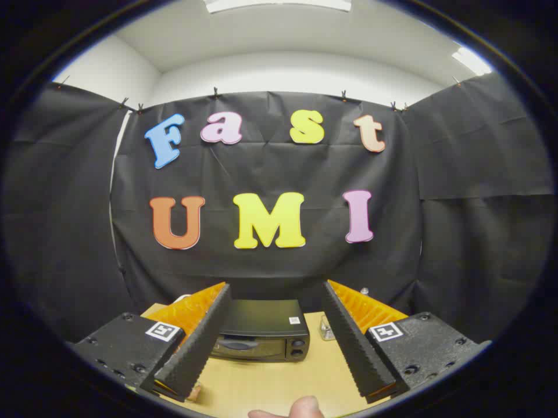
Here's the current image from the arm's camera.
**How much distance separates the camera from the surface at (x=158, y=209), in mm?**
843 millimeters

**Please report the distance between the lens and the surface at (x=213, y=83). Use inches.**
36.5 inches

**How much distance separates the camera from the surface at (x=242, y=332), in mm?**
399 millimeters

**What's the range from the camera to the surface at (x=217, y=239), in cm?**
86.9 centimeters

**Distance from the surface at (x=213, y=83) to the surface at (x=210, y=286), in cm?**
143.3 centimeters

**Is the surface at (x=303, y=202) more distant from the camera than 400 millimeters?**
yes

